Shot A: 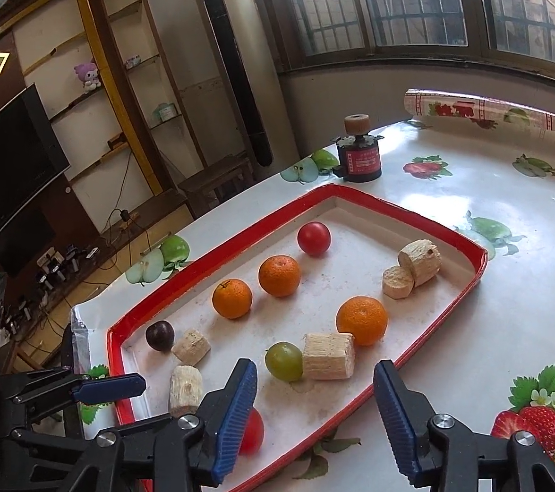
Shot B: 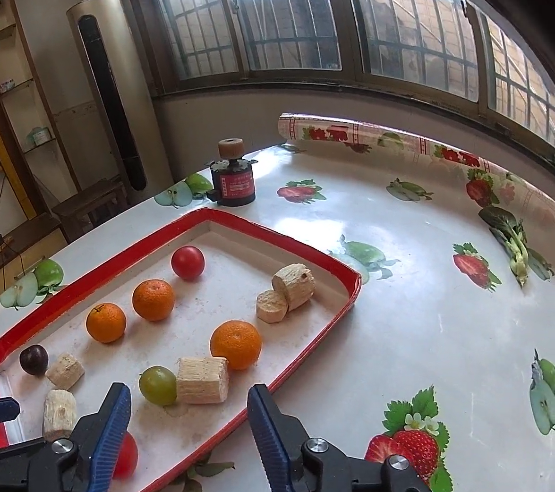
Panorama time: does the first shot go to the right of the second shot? no
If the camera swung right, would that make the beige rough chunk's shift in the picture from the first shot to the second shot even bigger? yes
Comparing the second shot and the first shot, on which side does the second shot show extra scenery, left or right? right
